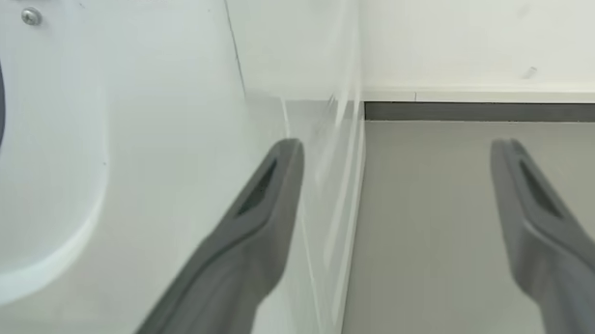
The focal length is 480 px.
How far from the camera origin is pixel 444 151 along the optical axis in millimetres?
844

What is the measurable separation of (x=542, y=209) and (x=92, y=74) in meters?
0.239

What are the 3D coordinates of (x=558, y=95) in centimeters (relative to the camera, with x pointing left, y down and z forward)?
(-48.2, -13.2, 80.9)

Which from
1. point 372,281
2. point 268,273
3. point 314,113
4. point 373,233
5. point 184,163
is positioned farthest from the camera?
point 373,233

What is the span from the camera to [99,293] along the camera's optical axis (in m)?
0.363

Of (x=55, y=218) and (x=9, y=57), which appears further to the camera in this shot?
(x=55, y=218)

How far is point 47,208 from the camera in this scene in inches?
13.61

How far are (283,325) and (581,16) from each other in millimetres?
715

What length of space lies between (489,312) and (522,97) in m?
0.431

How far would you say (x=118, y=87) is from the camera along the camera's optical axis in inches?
9.46

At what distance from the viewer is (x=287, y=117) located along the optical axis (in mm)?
308

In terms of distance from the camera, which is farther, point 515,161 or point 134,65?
point 134,65

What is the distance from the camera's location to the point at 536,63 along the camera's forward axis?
79.2 cm

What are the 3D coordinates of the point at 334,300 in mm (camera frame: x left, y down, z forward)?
(-42, 147, 540)

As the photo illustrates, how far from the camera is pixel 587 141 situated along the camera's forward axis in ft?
2.654

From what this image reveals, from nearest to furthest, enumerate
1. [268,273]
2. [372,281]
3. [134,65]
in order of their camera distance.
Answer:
1. [268,273]
2. [134,65]
3. [372,281]

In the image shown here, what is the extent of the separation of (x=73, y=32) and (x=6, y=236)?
0.196 metres

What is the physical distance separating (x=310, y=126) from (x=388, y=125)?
0.577 m

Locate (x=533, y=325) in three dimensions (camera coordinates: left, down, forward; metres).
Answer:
(-0.288, 0.198, 0.559)

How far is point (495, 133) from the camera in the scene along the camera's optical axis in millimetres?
855

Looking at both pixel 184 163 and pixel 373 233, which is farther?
pixel 373 233

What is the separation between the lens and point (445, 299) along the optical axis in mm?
614

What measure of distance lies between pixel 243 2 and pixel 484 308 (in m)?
0.519
